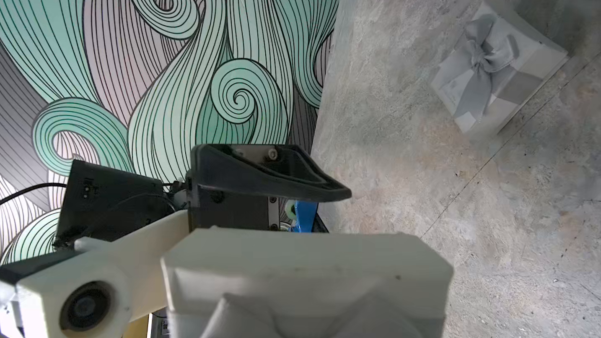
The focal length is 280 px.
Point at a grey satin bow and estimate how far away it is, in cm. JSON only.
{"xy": [469, 53], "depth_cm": 22.9}
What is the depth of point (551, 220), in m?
0.207
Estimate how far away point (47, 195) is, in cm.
65.0
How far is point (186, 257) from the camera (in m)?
0.071
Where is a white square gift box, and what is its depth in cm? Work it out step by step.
Position in the image: (503, 60)
Opposite edges: (455, 47), (526, 101)
Span in the image = √((526 − 455)² + (101 − 47)²) = 89 px
Physical span ≈ 7.0 cm
Distance from the camera = focal length × physical span / span in the image = 280 × 7.0 / 89 = 22.0 cm
